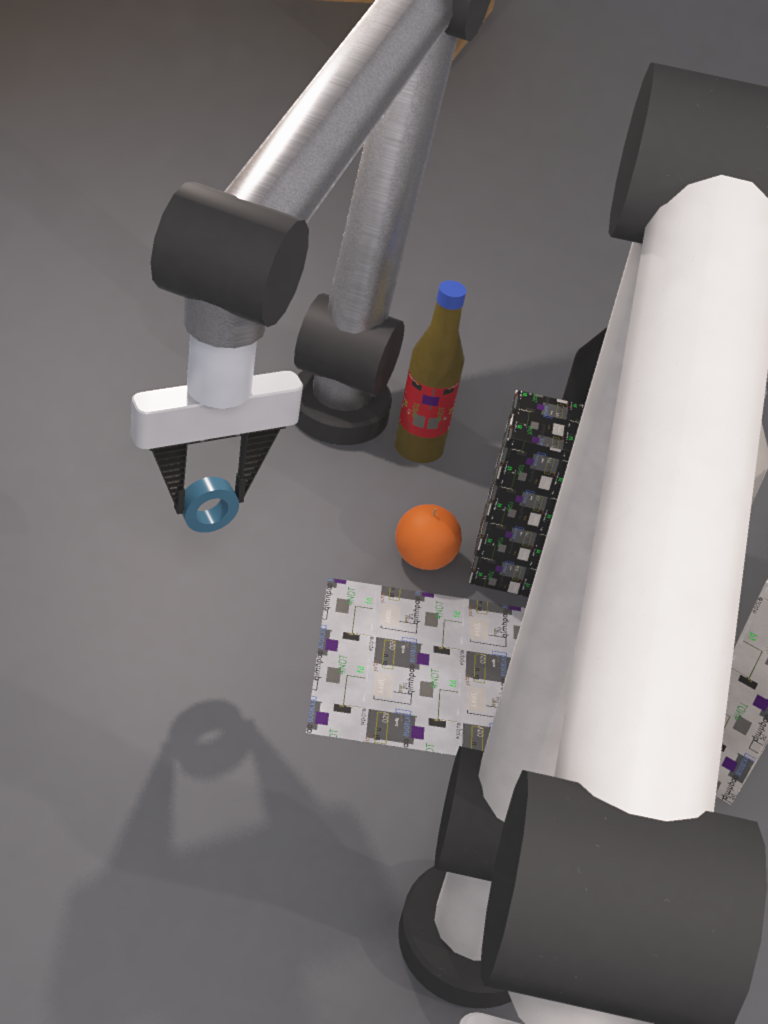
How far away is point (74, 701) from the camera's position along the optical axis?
142.7cm

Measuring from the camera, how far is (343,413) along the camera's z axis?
5.686ft

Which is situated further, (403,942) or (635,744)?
(403,942)

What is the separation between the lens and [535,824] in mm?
645

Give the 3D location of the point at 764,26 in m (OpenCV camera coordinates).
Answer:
(0.706, -0.901, 2.743)

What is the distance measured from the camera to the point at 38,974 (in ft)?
4.016

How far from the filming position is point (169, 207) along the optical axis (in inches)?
46.69

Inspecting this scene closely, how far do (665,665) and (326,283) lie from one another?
1.356 m

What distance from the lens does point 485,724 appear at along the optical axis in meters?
1.478

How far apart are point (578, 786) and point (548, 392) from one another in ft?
4.058

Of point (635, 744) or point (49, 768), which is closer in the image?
point (635, 744)

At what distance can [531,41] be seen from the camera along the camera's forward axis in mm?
2563

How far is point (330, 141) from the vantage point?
128.4 centimetres

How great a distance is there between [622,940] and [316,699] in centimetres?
85.4

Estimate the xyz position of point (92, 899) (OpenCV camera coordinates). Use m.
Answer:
(-0.252, 0.336, 1.280)

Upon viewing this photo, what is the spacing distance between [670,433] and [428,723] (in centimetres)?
78.1

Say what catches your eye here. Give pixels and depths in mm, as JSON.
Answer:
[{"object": "box", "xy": [524, 492], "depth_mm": 1509}]

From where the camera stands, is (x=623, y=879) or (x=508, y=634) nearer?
(x=623, y=879)
